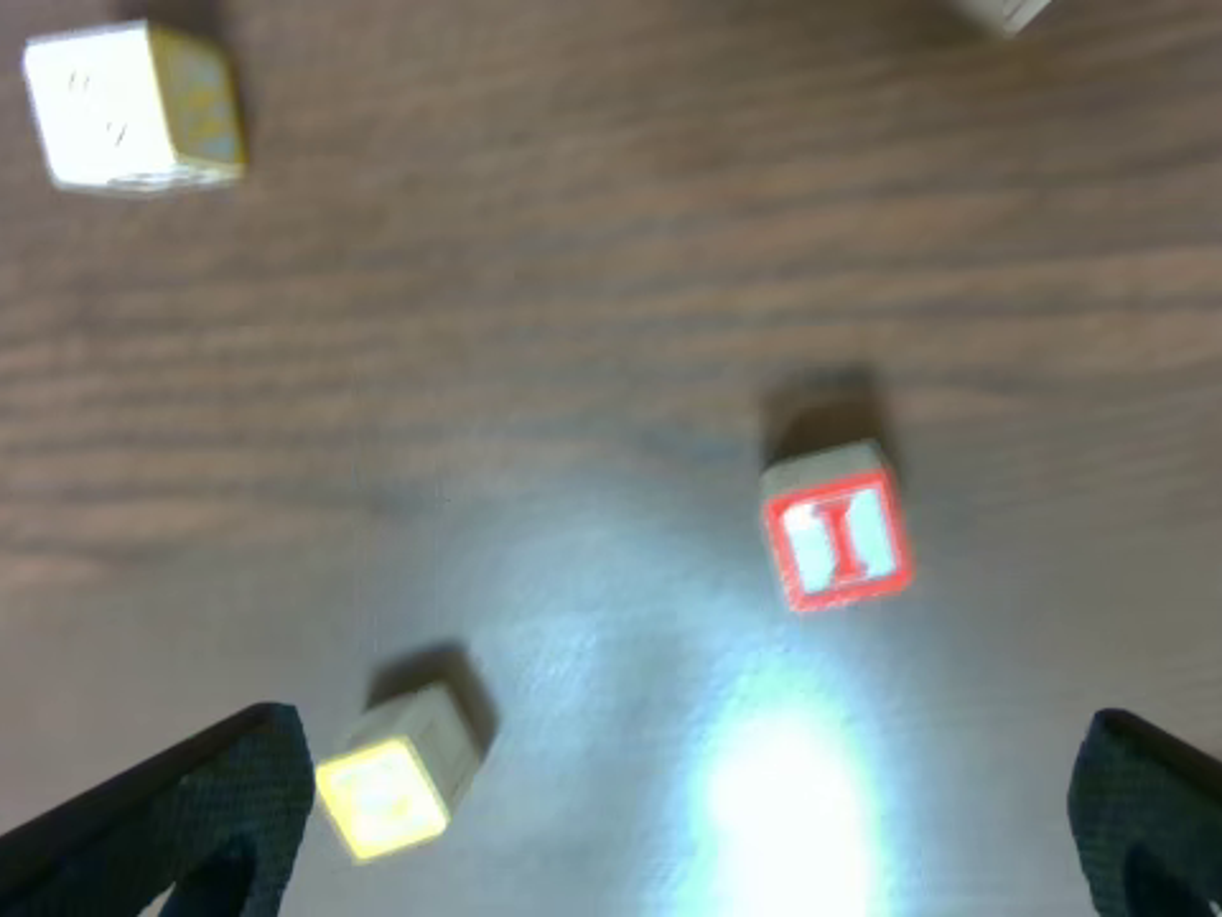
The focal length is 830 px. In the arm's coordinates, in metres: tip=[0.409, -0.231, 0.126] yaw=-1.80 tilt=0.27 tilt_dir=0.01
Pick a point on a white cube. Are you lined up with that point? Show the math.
White cube: pixel (390, 785)
Spot straight below the gripper: (712, 488)
Offset right in the image ≈ -0.085 m
Offset up in the image ≈ -0.077 m
Image right, in the arm's axes = (cos(yaw), sin(yaw)) = (cos(-1.80), sin(-1.80)) = (-0.227, -0.974)
Image up, in the arm's axes = (-sin(yaw), cos(yaw)) = (0.974, -0.227)
Move = offset right * image right + offset up * image up = -0.085 * (-0.227, -0.974) + (-0.077) * (0.974, -0.227) = (-0.056, 0.100) m
New position = tip + move = (0.409, -0.231) + (-0.056, 0.100) = (0.353, -0.131) m
Length of the move = sqrt((-0.056)^2 + 0.100^2) = 0.115 m
Lined up (within 0.02 m)? 0.115 >= 0.02, so no
